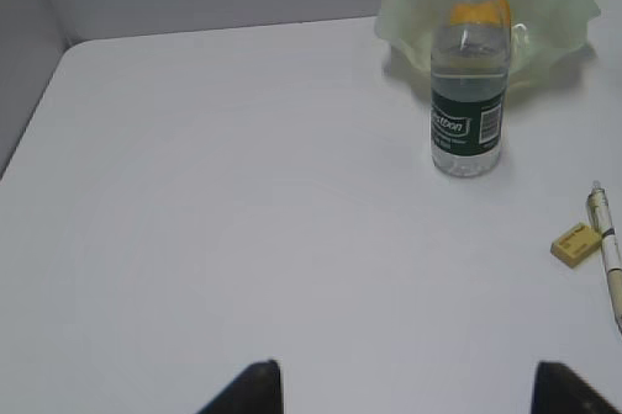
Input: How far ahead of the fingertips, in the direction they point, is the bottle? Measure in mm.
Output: 352mm
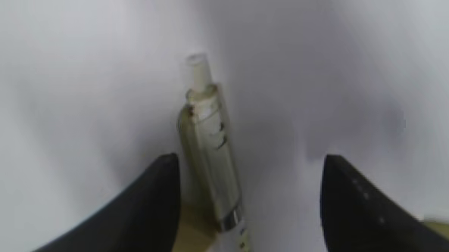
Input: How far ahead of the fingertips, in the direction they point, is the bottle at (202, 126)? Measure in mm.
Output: 11mm
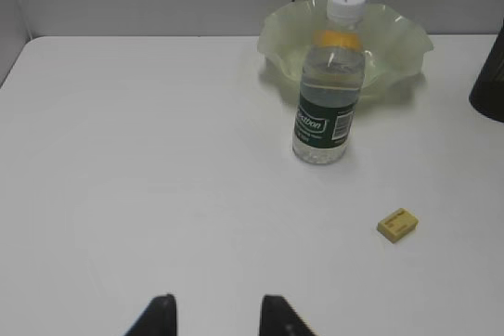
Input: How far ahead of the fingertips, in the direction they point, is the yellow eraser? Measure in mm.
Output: 297mm
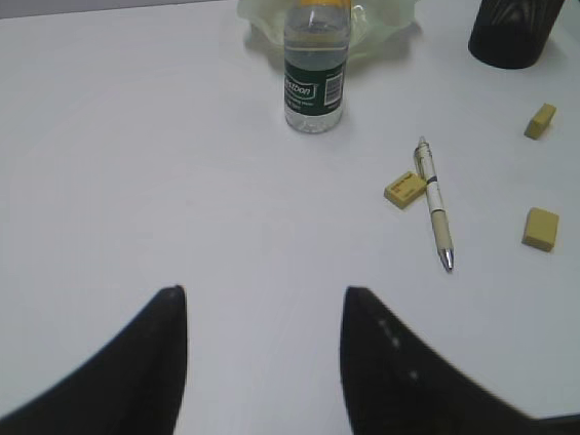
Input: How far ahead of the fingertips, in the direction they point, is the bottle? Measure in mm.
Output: 350mm
